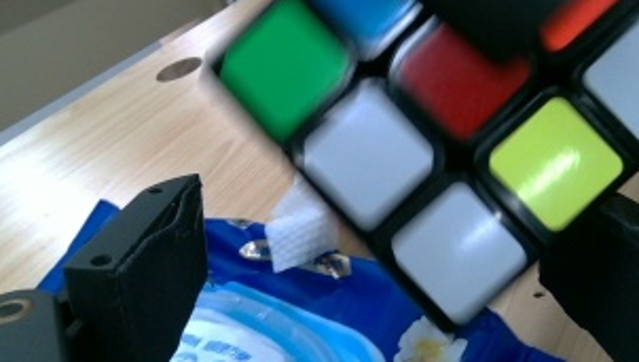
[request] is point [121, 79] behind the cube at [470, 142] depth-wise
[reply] yes
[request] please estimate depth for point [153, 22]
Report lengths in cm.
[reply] about 162.8 centimetres
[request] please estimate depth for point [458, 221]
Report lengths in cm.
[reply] about 8.3 centimetres
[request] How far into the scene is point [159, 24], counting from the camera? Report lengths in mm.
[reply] about 1648 millimetres
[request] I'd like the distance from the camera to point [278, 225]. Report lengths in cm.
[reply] about 19.0 centimetres
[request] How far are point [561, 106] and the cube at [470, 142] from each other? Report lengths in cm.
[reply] about 1.6 centimetres
